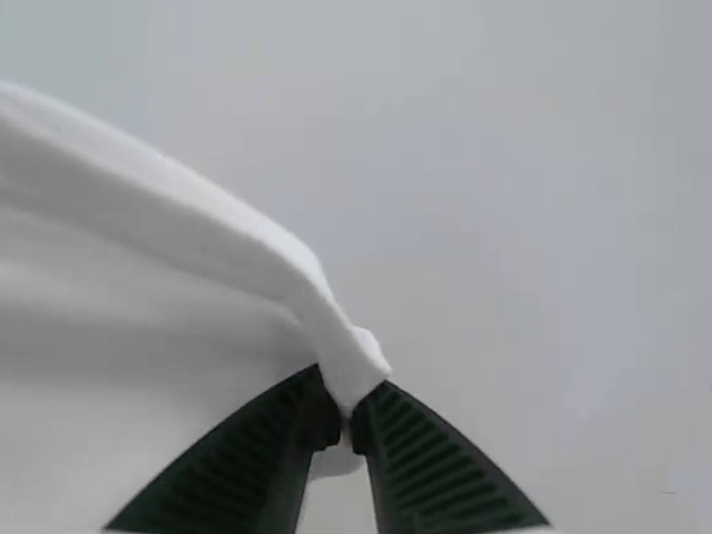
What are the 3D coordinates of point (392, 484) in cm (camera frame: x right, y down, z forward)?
(0.6, 3.6, 9.1)

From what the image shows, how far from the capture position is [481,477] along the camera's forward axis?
3.54 inches

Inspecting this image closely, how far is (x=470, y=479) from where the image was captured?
0.089m

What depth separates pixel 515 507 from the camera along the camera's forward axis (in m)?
0.083

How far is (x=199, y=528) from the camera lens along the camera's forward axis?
0.080 m

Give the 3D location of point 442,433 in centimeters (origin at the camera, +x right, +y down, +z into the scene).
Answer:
(1.6, 3.1, 10.1)

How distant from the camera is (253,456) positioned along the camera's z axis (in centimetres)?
9.6

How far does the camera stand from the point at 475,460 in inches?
3.66

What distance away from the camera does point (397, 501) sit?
0.087m

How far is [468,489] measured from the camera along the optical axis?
0.087 metres

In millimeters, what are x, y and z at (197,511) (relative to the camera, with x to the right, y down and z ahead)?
(-24, 37, 83)

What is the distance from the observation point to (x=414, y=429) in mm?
103
